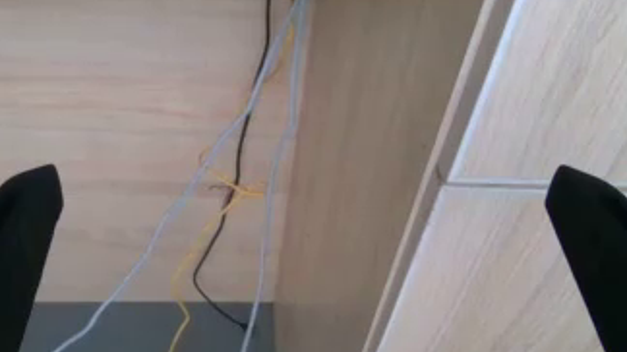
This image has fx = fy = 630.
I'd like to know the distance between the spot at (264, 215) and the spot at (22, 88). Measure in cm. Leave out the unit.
41.2
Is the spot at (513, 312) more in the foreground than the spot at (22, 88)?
yes
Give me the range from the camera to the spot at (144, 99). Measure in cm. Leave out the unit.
87.3
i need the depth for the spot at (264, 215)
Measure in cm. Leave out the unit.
103.6
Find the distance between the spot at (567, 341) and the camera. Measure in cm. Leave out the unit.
49.5
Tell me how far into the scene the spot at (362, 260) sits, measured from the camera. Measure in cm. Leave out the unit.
53.1
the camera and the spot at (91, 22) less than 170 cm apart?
yes
